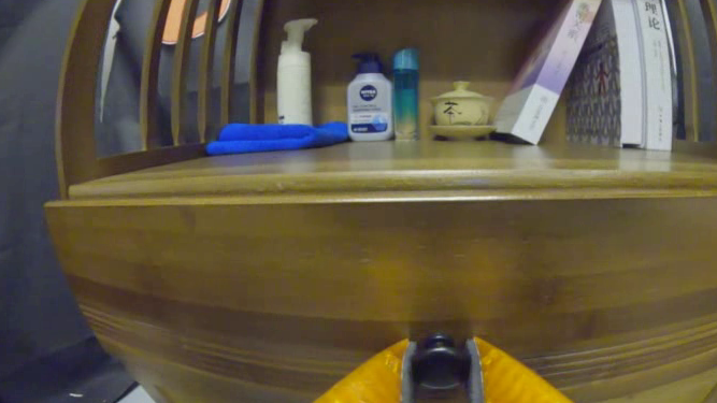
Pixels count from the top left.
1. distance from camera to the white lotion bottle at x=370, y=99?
around 44 cm
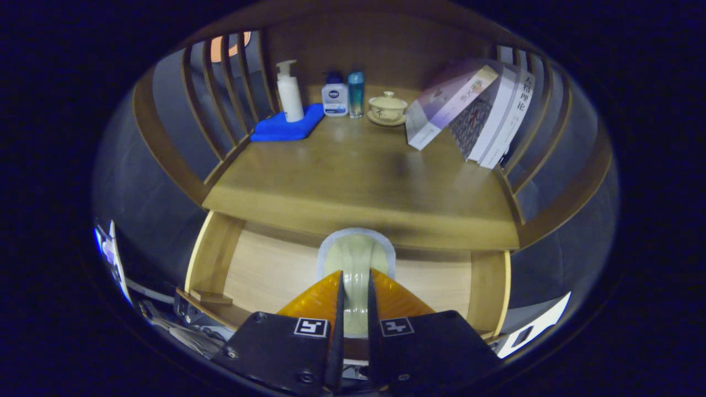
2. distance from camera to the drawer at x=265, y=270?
around 26 cm
